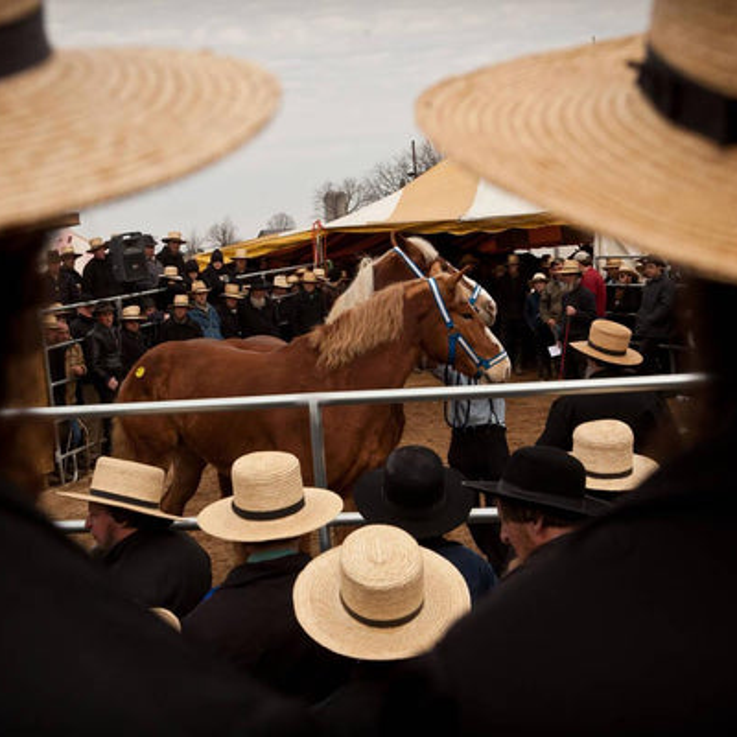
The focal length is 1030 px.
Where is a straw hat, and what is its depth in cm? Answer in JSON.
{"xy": [378, 596], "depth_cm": 206.7}
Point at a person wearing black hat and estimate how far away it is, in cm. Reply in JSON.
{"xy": [424, 509], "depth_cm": 261.5}
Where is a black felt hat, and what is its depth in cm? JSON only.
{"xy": [544, 481], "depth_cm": 240.8}
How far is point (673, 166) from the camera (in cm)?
123.1
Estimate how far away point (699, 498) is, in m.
1.147
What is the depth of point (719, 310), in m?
1.238
